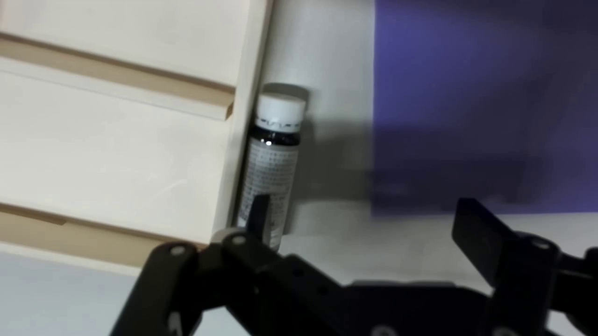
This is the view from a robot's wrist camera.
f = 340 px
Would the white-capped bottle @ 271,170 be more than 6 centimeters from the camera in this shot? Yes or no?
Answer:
yes
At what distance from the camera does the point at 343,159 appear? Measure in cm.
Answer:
about 17.2 centimeters
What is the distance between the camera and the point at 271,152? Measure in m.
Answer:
about 0.150 meters
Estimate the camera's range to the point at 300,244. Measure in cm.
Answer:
about 18.9 centimeters
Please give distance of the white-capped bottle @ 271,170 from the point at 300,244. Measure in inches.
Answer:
about 2.2 inches
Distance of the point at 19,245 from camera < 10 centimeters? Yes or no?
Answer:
no
